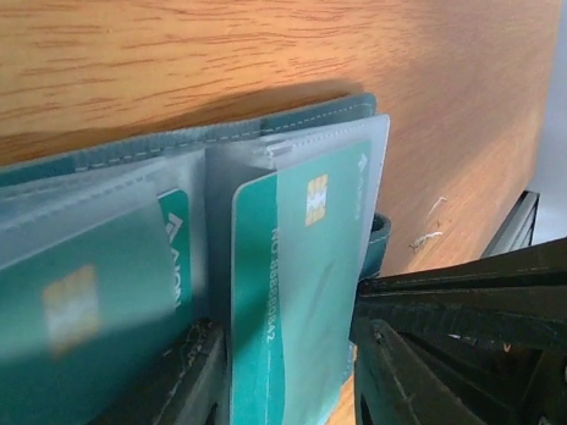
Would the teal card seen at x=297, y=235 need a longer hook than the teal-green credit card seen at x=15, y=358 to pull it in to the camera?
Yes.
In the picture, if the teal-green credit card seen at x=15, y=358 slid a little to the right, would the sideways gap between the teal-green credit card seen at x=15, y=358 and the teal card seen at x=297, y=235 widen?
No.
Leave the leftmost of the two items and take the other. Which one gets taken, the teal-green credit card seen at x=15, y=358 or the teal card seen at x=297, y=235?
The teal card.
